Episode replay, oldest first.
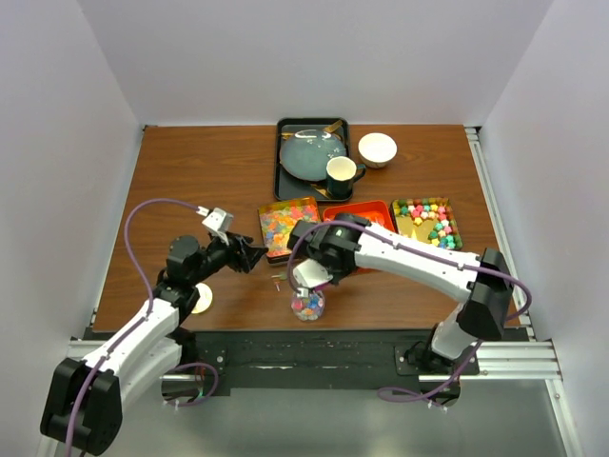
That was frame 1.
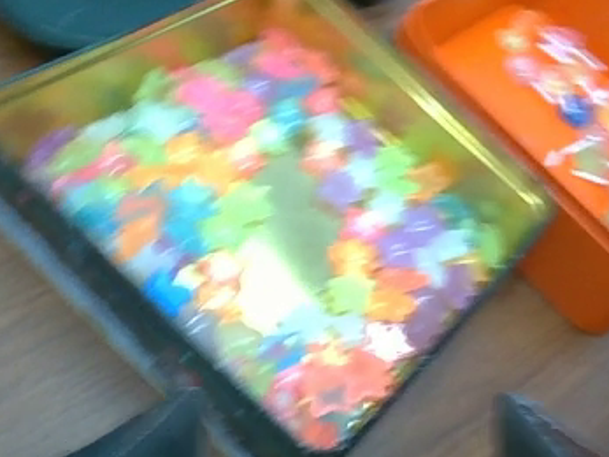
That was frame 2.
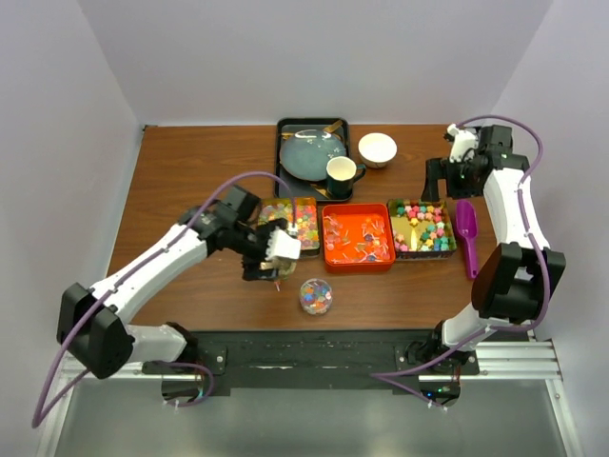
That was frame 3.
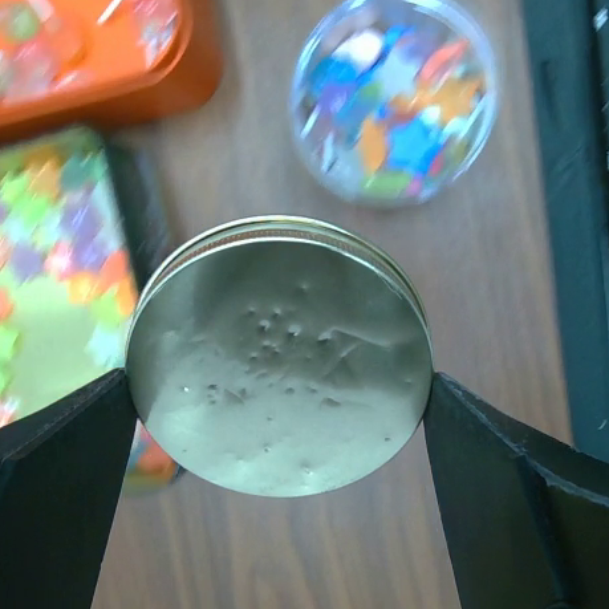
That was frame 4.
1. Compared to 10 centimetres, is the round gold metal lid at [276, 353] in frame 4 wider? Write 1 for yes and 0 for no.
0
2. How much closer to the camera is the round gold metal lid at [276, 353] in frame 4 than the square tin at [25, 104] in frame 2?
11.9 centimetres
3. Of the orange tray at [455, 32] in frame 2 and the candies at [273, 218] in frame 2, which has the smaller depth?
the candies
